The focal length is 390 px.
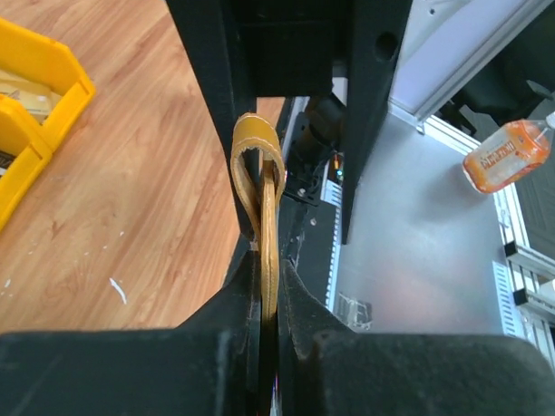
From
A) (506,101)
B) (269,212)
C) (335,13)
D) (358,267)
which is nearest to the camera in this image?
(269,212)

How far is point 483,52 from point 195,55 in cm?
80.9

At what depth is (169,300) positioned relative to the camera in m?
0.45

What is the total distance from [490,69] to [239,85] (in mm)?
2657

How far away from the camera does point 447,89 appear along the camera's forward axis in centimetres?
84.8

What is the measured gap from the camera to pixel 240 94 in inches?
6.15

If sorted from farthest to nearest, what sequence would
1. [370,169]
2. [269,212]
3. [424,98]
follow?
1. [424,98]
2. [370,169]
3. [269,212]

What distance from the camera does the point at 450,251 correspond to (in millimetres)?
720

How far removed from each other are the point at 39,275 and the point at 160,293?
12.7 cm

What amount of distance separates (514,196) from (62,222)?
95.0 cm

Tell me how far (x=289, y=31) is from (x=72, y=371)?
156 mm

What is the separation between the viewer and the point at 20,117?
410 millimetres

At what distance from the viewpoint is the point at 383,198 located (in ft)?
2.34

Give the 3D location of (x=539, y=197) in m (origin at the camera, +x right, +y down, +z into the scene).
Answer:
(1.956, -0.080, 2.923)

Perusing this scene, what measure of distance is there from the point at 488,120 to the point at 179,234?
2.90 meters

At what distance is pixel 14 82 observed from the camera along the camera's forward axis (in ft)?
1.62

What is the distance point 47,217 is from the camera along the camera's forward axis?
0.44m

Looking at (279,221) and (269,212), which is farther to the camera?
(279,221)

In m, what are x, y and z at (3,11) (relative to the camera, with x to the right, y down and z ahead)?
(-0.398, -0.285, 0.562)

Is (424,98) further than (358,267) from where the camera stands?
Yes

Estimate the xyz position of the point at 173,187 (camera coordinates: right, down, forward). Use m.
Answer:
(-0.141, -0.028, 0.532)

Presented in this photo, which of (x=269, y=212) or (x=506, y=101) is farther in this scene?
(x=506, y=101)

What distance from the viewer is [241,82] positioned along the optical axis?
0.520 ft
